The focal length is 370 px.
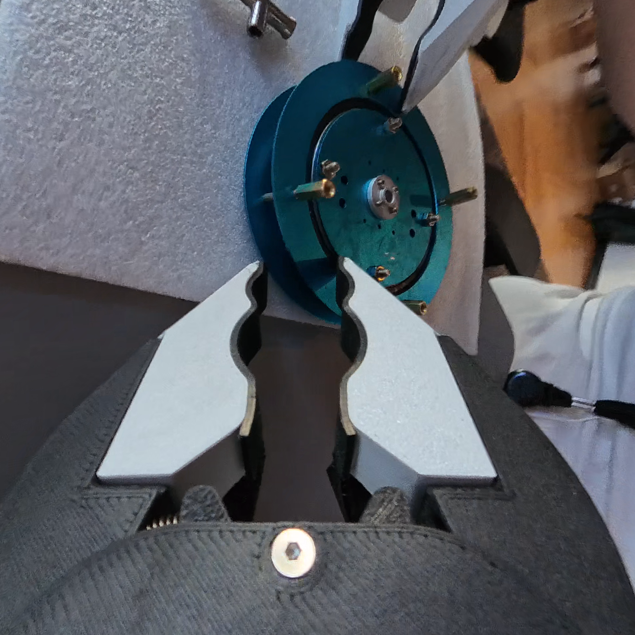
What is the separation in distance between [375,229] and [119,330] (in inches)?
4.42

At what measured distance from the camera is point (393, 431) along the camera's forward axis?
0.073m

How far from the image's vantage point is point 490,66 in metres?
0.895

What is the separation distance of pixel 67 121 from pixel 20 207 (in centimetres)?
3.2

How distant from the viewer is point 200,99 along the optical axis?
139mm

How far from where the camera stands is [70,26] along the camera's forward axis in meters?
0.110

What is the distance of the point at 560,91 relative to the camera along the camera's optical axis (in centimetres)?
247.1

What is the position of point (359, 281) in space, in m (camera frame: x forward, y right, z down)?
(0.116, 0.013, -0.012)

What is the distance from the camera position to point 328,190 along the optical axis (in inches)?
5.10

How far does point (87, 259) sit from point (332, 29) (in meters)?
0.166

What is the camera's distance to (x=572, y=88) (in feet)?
8.635

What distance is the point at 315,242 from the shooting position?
0.471 feet

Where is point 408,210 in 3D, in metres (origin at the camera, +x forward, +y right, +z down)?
(0.181, 0.045, -0.054)

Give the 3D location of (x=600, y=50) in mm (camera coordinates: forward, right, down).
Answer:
(271, 211, -200)

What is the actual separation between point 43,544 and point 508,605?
0.213 feet

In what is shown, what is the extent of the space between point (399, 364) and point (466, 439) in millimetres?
22

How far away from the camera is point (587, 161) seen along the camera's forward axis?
2.842 meters
